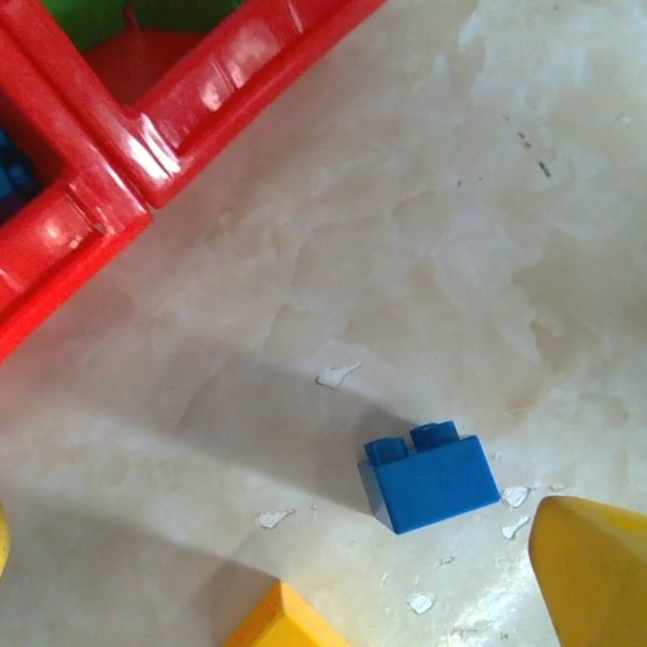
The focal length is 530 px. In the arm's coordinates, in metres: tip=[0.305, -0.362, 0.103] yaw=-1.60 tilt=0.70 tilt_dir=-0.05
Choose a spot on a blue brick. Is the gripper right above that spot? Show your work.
Blue brick: at (427, 479)
Spot straight below the gripper: (262, 492)
Offset right in the image ≈ 0.046 m
Offset up in the image ≈ 0.006 m
Image right, in the arm's axes = (cos(yaw), sin(yaw)) = (cos(-1.60), sin(-1.60)) = (-0.029, -1.000)
Image up, in the arm's axes = (-sin(yaw), cos(yaw)) = (1.000, -0.029)
Move = offset right × image right + offset up × image up = 0.046 × (-0.029, -1.000) + 0.006 × (1.000, -0.029) = (0.005, -0.046) m
New position = tip + move = (0.305, -0.362) + (0.005, -0.046) = (0.310, -0.408) m
Distance to move = √(0.005² + (-0.046)²) = 0.046 m
Lined up (within 0.02 m)? 0.046 ≥ 0.02, so no
